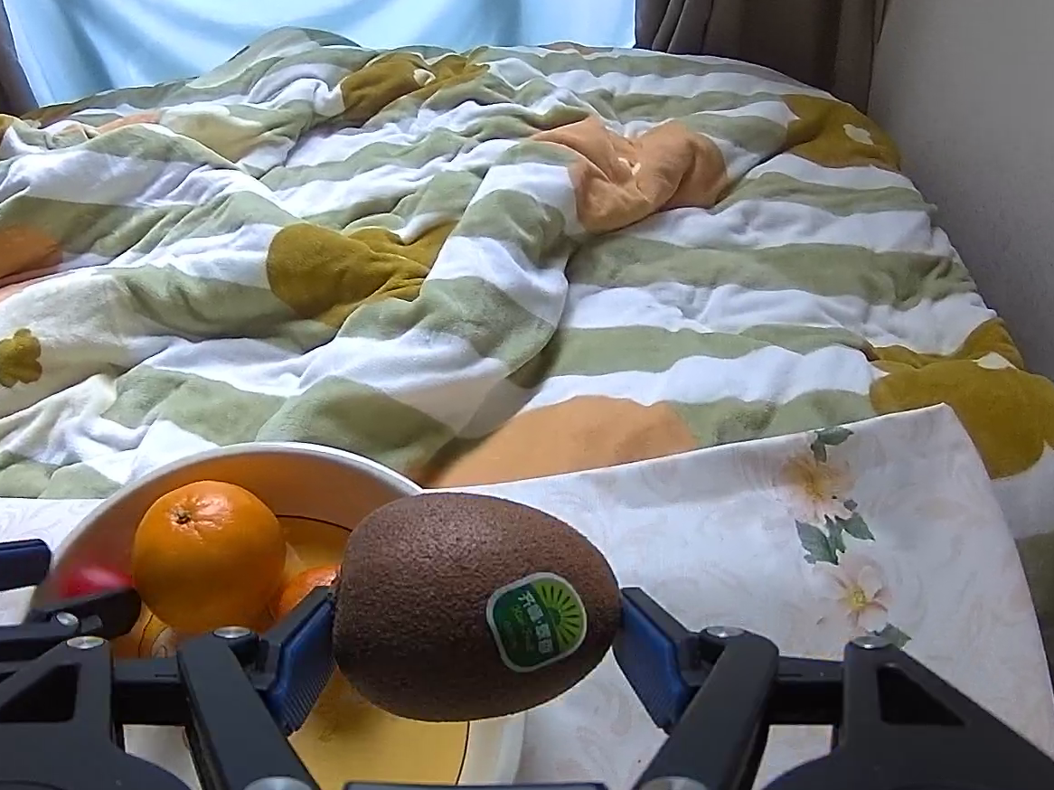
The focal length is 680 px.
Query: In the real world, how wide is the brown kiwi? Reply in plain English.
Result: I'd estimate 0.05 meters.
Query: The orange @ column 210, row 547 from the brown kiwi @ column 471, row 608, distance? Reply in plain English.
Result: Best guess: 0.13 meters.
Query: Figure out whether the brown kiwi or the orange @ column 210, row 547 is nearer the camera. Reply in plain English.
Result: It looks like the brown kiwi is nearer.
